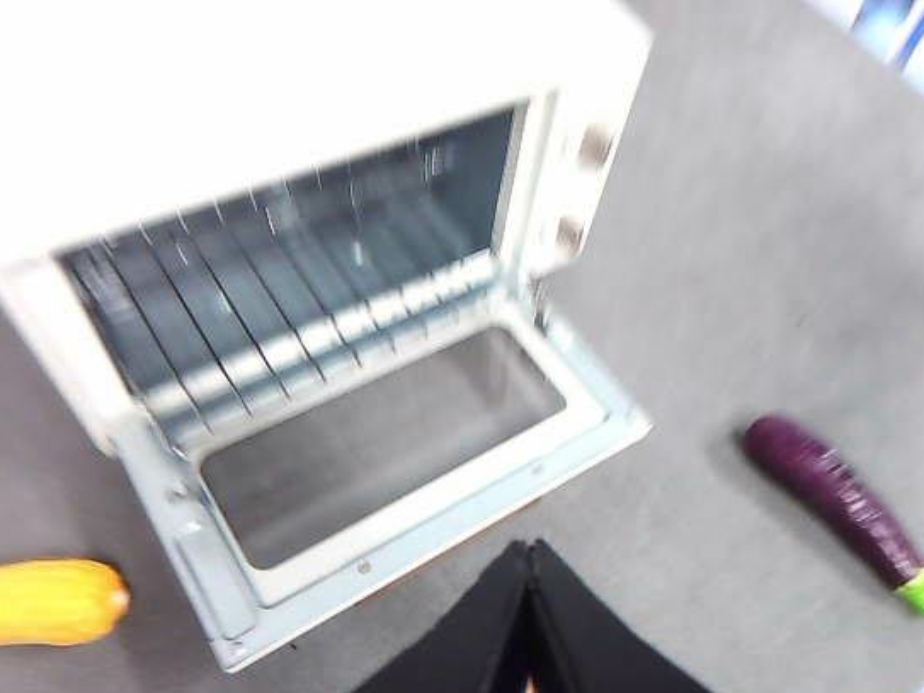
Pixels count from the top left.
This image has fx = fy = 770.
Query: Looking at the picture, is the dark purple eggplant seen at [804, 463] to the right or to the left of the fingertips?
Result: right
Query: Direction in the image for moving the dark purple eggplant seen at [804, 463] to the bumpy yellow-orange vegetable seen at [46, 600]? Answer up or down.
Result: down
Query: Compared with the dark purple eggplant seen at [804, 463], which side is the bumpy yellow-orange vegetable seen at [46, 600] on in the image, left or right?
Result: left
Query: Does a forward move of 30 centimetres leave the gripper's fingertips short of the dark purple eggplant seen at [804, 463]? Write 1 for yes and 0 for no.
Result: 1
